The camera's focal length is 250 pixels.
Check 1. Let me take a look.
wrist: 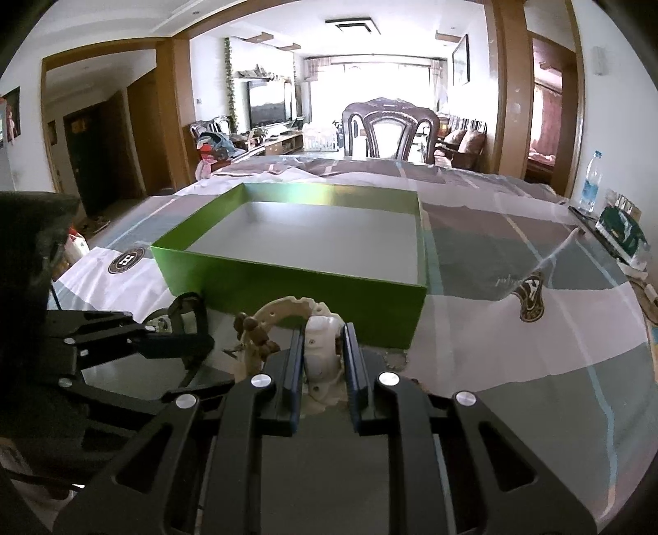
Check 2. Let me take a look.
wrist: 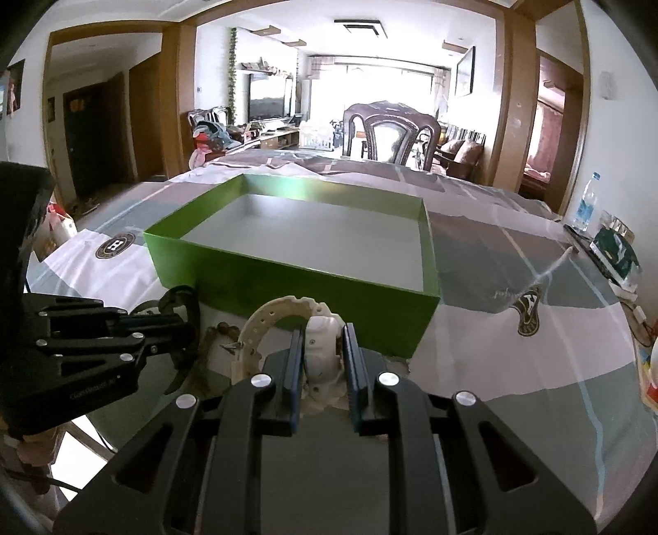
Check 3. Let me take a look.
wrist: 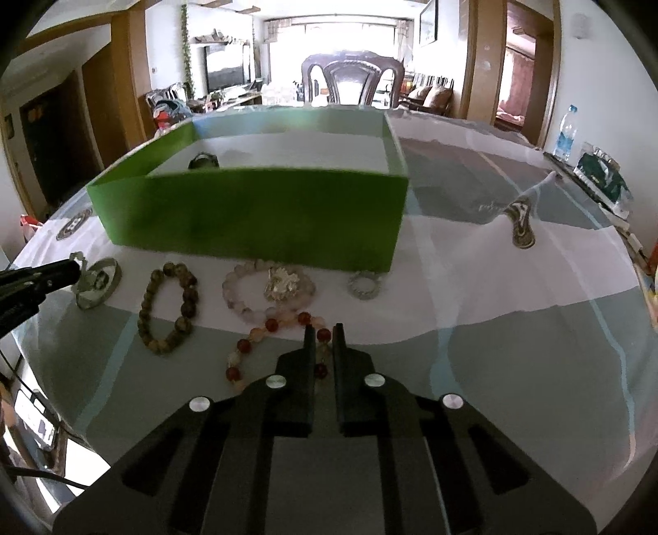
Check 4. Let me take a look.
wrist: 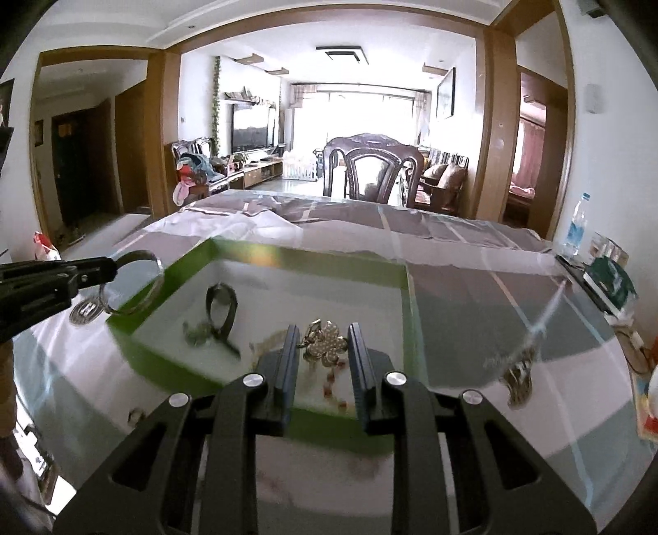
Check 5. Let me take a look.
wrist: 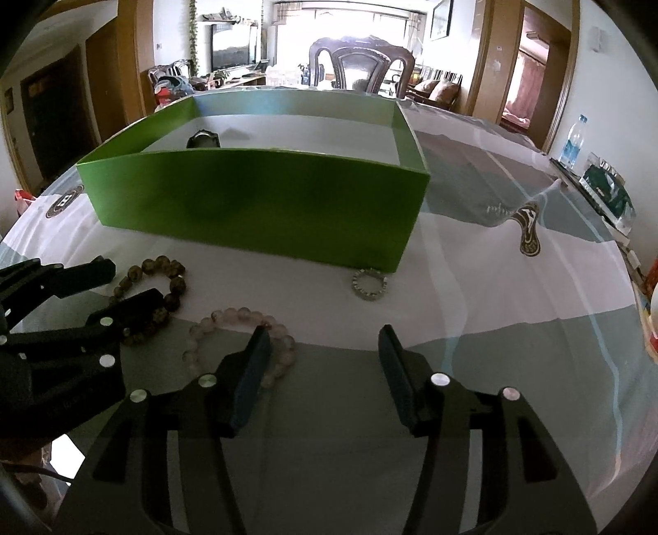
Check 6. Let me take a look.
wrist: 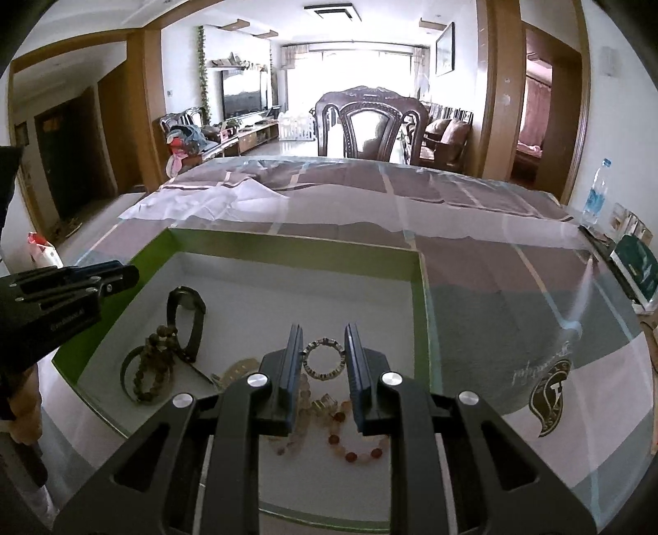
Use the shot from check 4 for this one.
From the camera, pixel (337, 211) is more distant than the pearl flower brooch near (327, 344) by 56.5 cm.
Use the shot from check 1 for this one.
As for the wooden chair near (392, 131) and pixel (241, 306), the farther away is the wooden chair near (392, 131).
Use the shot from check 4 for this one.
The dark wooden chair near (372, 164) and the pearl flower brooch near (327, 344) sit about 106.1 cm from each other.
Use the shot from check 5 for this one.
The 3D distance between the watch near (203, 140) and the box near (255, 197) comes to 20.6 cm.
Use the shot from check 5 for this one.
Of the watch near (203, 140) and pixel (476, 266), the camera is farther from the watch near (203, 140).
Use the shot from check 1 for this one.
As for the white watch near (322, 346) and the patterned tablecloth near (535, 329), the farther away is the patterned tablecloth.
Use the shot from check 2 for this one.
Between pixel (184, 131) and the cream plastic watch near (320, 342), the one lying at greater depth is pixel (184, 131).
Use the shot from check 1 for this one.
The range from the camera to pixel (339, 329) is 11.3 cm.
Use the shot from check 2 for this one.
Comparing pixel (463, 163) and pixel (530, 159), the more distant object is pixel (530, 159).
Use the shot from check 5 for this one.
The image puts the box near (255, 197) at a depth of 13.4 cm.
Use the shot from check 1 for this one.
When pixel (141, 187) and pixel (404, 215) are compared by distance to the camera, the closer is pixel (404, 215).
